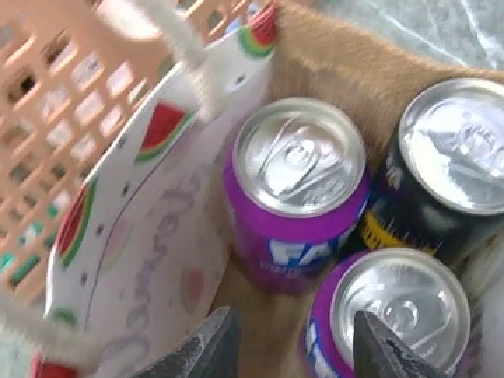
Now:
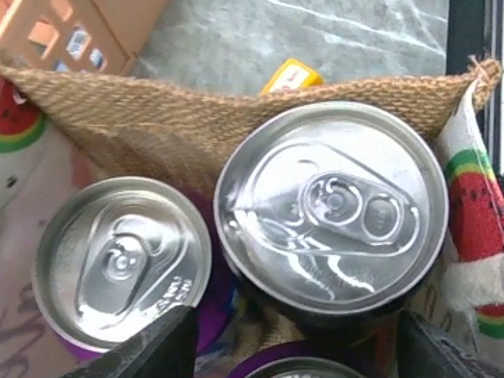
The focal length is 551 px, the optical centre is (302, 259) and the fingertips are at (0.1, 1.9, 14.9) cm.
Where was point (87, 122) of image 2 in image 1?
[304, 55]
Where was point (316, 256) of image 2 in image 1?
[458, 172]
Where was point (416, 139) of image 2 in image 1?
out of view
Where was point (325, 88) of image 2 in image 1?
[486, 72]
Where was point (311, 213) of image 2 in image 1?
[462, 145]
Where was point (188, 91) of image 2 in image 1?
[396, 49]
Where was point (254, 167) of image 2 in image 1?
[429, 107]
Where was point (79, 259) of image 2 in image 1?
[266, 148]
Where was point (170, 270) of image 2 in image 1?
[330, 172]
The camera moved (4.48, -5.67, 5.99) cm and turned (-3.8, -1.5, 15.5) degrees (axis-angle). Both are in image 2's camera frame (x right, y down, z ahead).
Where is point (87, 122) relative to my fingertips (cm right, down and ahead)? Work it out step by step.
Same point in image 1: (304, 55)
Lens distortion: small
Corrected for the turn = (304, 55) rotated by (3.8, 1.5, -15.5) degrees = (257, 18)
Shift in x = 257 - 87 = 170 px
Pixels from centre = 257 - 302 = -45 px
Depth = (focal length * move right - pixels from centre * move ahead) / shift = (551 * 4.48 - (-45) * 5.99) / 170 = (2468.48 - (-269.55)) / 170 = 2738.03 / 170 = 16.1 cm
Right of the camera = (x - centre x) * depth / focal length = (87 - 302) * 16.1 / 551 = -6.3 cm
Down from the camera = (y - centre y) * depth / focal length = (122 - 259) * 16.1 / 551 = -4.0 cm
From the fingertips = (right, down, depth) - fingertips = (-6.3, -4.0, 16.1) - (0.1, 1.9, 14.9) = (-6.4, -5.9, 1.2) cm
Between the fingers? no
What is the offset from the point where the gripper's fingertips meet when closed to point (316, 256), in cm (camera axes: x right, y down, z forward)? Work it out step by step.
Same point in image 1: (458, 172)
Lens distortion: small
Corrected for the turn = (458, 172) rotated by (3.8, 1.5, -15.5) degrees = (441, 92)
Shift in y = 92 - 256 = -164 px
Pixels from centre = 92 - 259 = -167 px
Depth = (focal length * move down - pixels from centre * move ahead) / shift = (551 * (-5.67) - (-167) * 5.99) / (-164) = (-3124.17 - (-1000.33)) / (-164) = -2123.84 / (-164) = 13.0 cm
Right of the camera = (x - centre x) * depth / focal length = (316 - 302) * 13.0 / 551 = 0.3 cm
Down from the camera = (y - centre y) * depth / focal length = (256 - 259) * 13.0 / 551 = -0.1 cm
From the fingertips = (right, down, depth) - fingertips = (0.3, -0.1, 13.0) - (0.1, 1.9, 14.9) = (0.2, -2.0, -1.9) cm
Between the fingers? no
